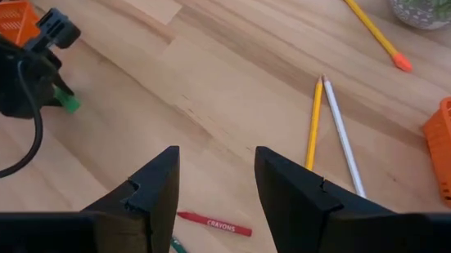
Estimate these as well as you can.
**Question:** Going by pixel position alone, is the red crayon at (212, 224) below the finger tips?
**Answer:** yes

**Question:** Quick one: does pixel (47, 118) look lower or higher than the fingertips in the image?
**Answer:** higher

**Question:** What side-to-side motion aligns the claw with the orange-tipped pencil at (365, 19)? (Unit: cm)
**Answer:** right: 20.9

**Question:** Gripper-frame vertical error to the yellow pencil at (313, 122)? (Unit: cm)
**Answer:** down: 6.8

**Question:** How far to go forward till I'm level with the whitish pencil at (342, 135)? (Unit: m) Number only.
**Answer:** 0.179

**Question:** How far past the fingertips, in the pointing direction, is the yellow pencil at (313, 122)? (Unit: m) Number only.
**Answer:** 0.196

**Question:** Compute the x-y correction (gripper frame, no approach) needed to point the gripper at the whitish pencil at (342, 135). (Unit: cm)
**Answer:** right: 15.9, down: 7.9

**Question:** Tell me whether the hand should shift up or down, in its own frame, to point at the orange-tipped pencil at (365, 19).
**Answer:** up

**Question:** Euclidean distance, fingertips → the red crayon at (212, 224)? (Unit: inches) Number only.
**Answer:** 8.9

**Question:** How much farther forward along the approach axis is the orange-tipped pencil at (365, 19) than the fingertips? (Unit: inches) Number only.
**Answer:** 10.5

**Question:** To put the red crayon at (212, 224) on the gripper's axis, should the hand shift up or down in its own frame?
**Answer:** down

